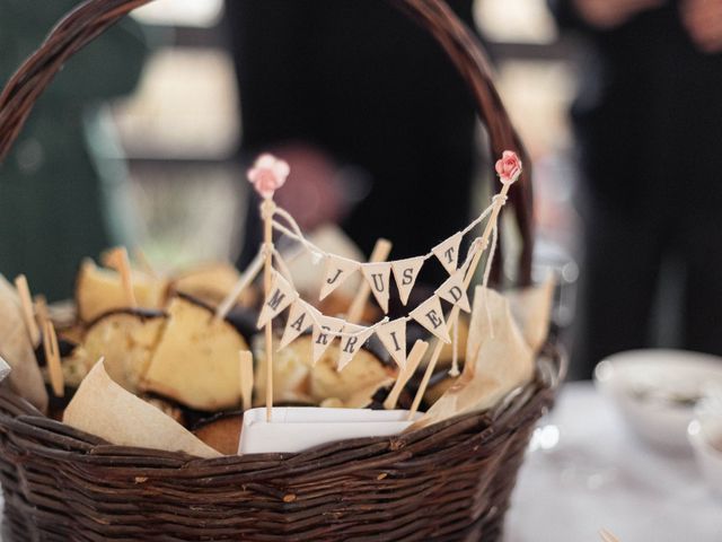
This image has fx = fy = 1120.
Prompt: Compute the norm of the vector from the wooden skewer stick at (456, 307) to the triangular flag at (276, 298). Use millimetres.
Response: 99 mm

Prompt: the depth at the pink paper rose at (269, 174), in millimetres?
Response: 599 mm

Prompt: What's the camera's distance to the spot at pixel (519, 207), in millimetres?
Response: 733 mm

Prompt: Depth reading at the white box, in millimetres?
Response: 598 mm

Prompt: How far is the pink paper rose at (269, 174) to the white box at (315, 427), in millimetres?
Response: 137 mm

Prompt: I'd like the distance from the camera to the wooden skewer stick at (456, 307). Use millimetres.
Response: 619 mm

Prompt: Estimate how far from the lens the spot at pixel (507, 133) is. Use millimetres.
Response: 709 mm

